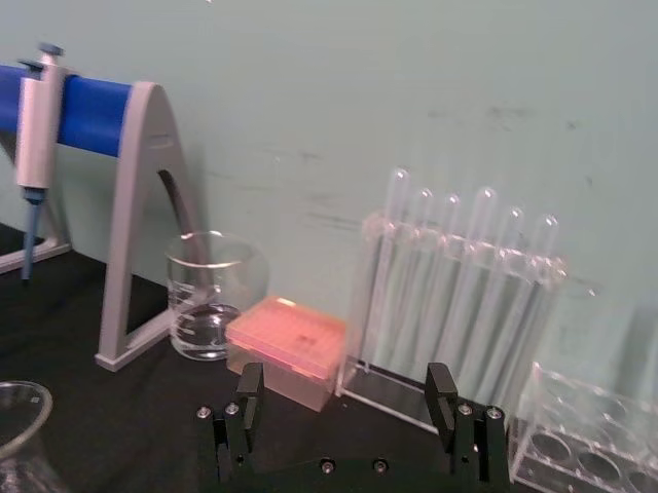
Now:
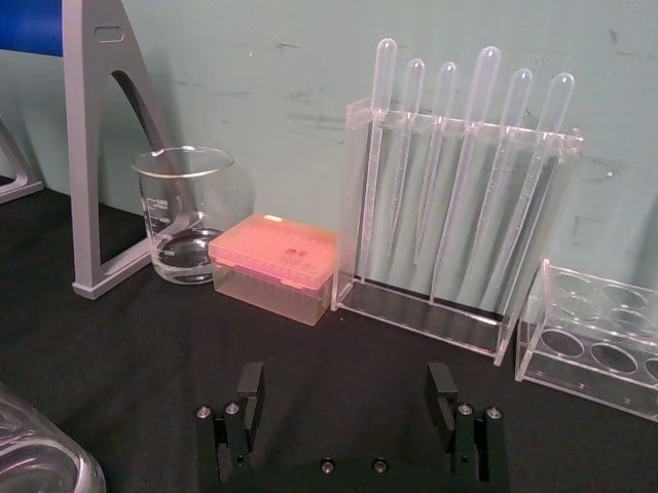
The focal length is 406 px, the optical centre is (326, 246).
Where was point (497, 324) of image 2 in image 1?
hidden
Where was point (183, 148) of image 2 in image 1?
[210, 233]
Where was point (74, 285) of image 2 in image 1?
[97, 356]
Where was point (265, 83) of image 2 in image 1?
[289, 184]
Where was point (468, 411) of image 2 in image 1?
on the gripper
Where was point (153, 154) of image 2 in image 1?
[182, 237]
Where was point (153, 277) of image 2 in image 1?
[170, 351]
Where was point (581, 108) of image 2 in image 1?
[565, 237]
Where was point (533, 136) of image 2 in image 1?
[523, 260]
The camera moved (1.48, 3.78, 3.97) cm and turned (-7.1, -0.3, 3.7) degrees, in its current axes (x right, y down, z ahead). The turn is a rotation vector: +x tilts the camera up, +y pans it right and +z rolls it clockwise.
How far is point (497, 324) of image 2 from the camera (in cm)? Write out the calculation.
Same point in image 1: hidden, so can't triangulate
Depth ≈ 37.2 cm
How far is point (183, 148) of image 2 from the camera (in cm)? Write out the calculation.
Same point in image 1: (210, 233)
Lens distortion: small
Without the rotation = (210, 233) rotated by (7.1, 0.3, -3.7) degrees = (209, 190)
Parallax in y = 190 − 148 = 42 px
Pixels from centre = 190 − 246 = -56 px
Depth = (focal length × move down − pixels from centre × move ahead) ÷ parallax = (406 × 3.78 − (-56) × 3.97) ÷ 42 = (1534.68 − (-222.32)) ÷ 42 = 1757 ÷ 42 = 41.8 cm
